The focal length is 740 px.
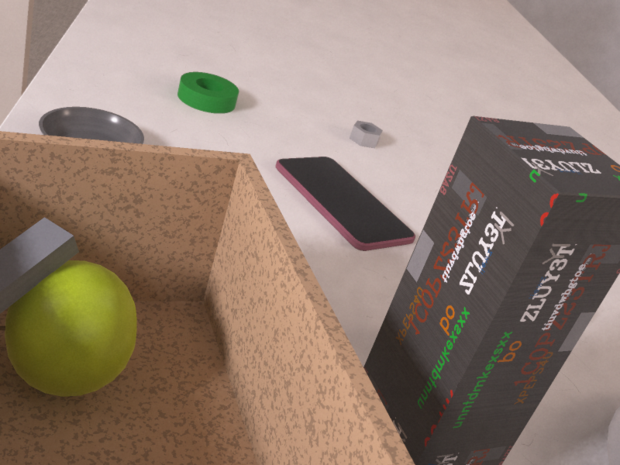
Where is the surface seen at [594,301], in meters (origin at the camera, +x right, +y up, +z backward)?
(0.148, -0.036, -0.385)

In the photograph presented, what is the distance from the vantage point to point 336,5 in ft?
4.432

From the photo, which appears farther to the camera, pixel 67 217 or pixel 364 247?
pixel 364 247

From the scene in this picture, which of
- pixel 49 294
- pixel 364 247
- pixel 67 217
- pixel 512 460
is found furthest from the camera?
pixel 364 247

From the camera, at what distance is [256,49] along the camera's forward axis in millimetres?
1029

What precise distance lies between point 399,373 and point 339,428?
4.23 inches

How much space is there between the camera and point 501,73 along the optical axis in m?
1.281

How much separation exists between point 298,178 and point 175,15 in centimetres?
45.8

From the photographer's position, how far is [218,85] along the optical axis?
0.841 meters

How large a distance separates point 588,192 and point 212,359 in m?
0.262

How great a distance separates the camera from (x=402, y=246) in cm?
68.3

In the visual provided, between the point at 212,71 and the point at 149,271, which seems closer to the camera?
the point at 149,271

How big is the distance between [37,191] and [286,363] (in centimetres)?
18.2

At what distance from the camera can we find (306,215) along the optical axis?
0.682m

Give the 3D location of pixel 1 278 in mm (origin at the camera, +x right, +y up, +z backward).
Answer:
(-158, -24, -379)

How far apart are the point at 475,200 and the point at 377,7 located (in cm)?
113.3

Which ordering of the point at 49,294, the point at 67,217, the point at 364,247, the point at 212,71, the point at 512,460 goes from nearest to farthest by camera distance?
the point at 49,294 → the point at 67,217 → the point at 512,460 → the point at 364,247 → the point at 212,71

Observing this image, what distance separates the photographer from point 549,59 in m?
1.467

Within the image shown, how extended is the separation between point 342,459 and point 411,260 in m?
0.135

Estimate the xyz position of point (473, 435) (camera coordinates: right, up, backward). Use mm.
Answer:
(93, -116, -421)

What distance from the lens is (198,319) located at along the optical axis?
1.683ft

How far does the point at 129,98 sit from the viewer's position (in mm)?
783

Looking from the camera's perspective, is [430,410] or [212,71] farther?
[212,71]
